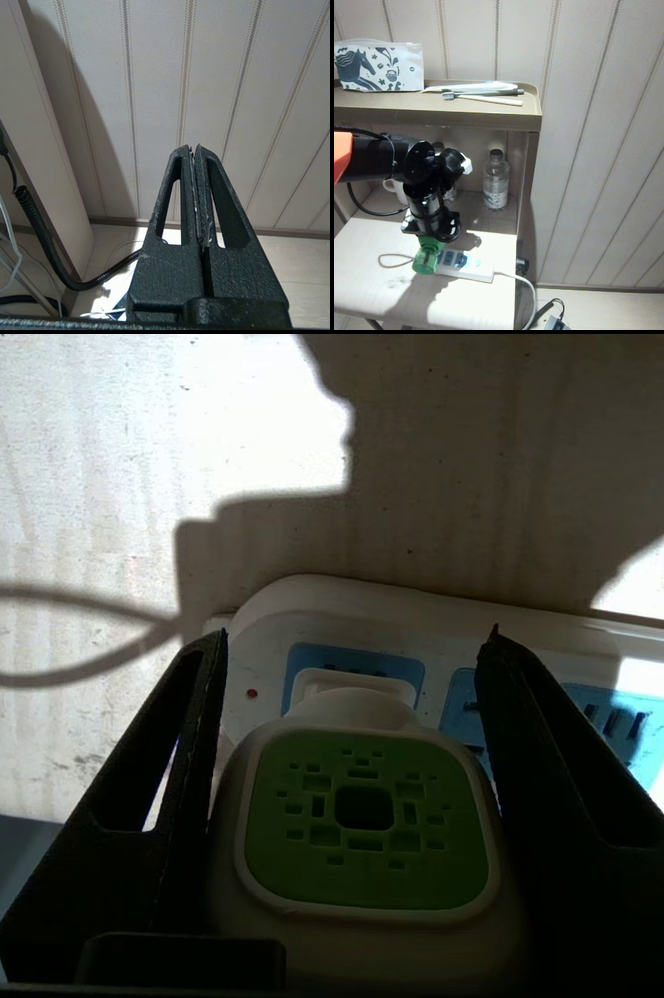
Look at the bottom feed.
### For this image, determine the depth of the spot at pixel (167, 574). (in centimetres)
Depth: 17.3 cm.

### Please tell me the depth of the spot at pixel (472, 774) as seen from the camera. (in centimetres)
The spot at pixel (472, 774) sits about 9.3 cm away.

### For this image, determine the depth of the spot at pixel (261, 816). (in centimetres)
It's roughly 8.4 cm from the lens.

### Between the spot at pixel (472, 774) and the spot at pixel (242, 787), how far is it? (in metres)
Approximately 0.035 m.

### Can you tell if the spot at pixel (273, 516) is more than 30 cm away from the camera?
No

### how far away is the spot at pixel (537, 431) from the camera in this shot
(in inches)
The depth is 5.8 in.

